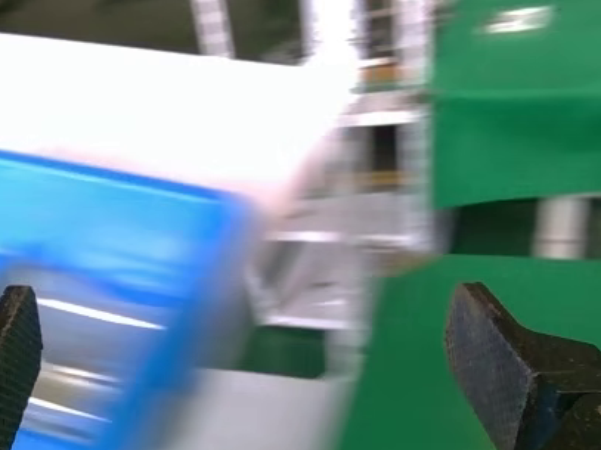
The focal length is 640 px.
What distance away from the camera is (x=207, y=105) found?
1.922 ft

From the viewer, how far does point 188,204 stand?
34.2 centimetres

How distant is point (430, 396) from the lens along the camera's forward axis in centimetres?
63.6

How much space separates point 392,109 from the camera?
1492mm

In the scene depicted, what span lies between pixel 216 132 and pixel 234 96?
0.177 ft

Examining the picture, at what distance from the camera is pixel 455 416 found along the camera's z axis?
2.002ft

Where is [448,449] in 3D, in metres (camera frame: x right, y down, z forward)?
(0.127, 0.198, 0.581)

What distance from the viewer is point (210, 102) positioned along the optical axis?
1.924 ft

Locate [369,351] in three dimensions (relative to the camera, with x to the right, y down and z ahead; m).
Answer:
(0.070, 0.135, 0.693)

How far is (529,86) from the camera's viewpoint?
1334 mm

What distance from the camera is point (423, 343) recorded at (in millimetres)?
697

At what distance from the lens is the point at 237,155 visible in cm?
52.2

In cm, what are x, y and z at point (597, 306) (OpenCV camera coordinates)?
(30.8, 8.7, 73.0)
